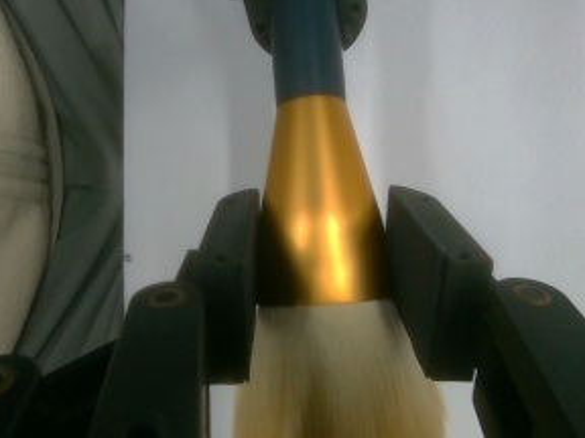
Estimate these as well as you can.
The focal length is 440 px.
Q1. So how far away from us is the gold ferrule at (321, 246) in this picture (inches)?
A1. 3.2 in

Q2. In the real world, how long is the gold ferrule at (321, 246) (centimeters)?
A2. 4.0 cm

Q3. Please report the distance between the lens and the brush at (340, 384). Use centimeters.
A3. 7.7 cm

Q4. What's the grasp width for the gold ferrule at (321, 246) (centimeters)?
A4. 2.2 cm

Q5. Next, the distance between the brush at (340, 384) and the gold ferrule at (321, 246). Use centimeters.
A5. 2.4 cm

